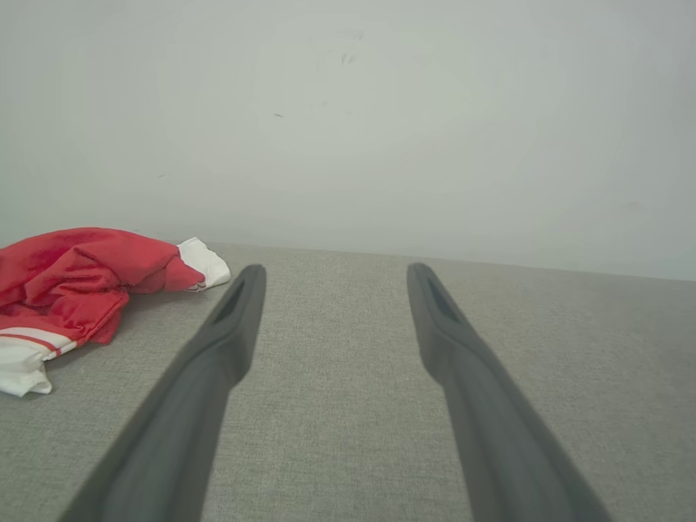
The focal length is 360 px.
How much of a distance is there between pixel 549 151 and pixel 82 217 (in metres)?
0.868

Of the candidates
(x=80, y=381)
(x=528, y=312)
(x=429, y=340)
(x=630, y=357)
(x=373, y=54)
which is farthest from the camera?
(x=373, y=54)

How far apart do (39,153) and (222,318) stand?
2.541 feet

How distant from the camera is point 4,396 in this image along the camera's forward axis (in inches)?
9.85

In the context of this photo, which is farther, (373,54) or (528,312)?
(373,54)

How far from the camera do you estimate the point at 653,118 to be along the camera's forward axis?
0.573 meters

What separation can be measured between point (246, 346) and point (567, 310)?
0.421 m

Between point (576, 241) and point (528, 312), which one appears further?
point (576, 241)

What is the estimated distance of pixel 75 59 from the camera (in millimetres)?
544

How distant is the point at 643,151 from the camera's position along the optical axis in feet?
1.960

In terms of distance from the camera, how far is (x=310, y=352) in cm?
31.0

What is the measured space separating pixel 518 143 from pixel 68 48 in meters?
0.754

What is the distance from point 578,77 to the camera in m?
0.548

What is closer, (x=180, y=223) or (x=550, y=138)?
(x=550, y=138)

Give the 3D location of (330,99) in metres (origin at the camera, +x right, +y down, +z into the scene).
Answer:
(-0.028, -0.263, 0.570)

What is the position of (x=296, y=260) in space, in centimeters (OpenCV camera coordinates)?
(-6.8, -0.1, 47.4)

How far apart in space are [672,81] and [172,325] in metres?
0.810

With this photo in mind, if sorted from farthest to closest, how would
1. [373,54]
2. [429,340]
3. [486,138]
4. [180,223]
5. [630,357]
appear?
[180,223]
[486,138]
[373,54]
[630,357]
[429,340]

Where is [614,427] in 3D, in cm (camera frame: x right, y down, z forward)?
(20.2, 12.7, 26.4)

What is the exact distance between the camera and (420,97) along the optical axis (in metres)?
0.567

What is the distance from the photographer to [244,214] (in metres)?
0.662

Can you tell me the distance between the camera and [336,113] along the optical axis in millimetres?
580

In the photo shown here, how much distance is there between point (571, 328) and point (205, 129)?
604 mm
